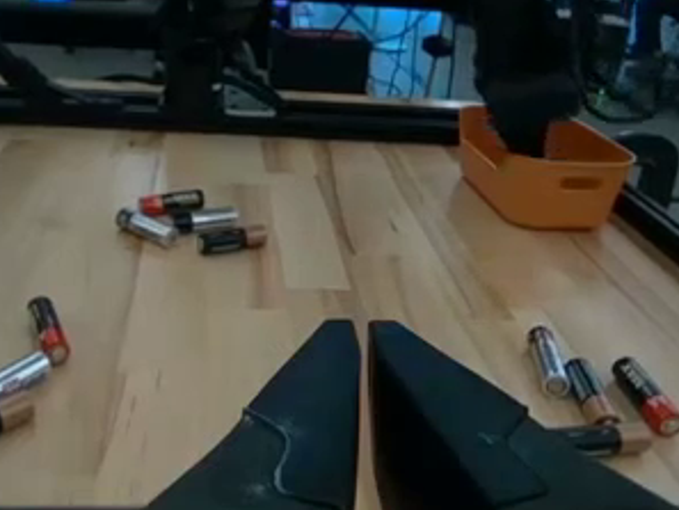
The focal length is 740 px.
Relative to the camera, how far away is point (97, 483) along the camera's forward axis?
0.301 metres

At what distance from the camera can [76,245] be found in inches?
18.98

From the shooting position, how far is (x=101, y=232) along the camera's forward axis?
1.653 ft

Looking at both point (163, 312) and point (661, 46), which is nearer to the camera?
point (163, 312)

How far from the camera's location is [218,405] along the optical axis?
354 mm

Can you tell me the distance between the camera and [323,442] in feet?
0.227

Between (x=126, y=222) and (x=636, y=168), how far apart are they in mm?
467

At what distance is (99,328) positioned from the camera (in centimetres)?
40.1

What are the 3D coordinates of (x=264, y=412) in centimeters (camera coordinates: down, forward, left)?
(1.6, 7.5, 0.8)

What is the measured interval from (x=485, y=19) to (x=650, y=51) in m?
4.656

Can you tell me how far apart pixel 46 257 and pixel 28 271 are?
0.073 feet

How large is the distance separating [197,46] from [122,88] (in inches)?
5.18

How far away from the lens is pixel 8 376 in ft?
1.105

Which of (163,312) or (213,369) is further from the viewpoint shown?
(163,312)

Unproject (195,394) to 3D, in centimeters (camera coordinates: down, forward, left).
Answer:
(6.8, 36.1, 7.1)

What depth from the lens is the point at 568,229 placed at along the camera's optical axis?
0.599 metres

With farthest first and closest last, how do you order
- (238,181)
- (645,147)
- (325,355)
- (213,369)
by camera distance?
(645,147)
(238,181)
(213,369)
(325,355)

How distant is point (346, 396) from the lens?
0.080m

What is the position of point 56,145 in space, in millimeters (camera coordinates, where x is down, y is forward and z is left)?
(-99, 649, 257)

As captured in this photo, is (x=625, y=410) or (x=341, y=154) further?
(x=341, y=154)

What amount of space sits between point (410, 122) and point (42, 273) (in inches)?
17.08

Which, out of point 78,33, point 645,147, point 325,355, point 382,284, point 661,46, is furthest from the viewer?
point 661,46

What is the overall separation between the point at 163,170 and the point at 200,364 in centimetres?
28.5
